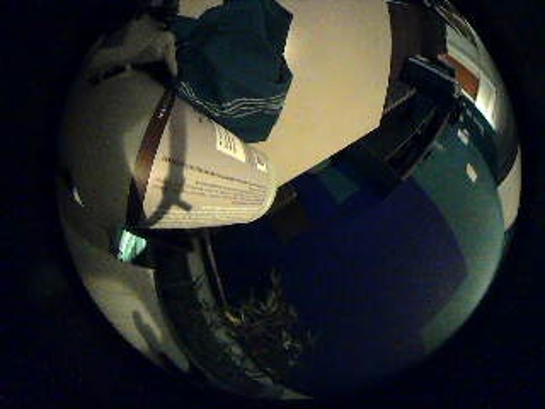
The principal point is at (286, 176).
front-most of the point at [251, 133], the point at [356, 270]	point at [251, 133]
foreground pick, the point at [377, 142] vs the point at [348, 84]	point at [348, 84]
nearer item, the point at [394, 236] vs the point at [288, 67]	point at [288, 67]
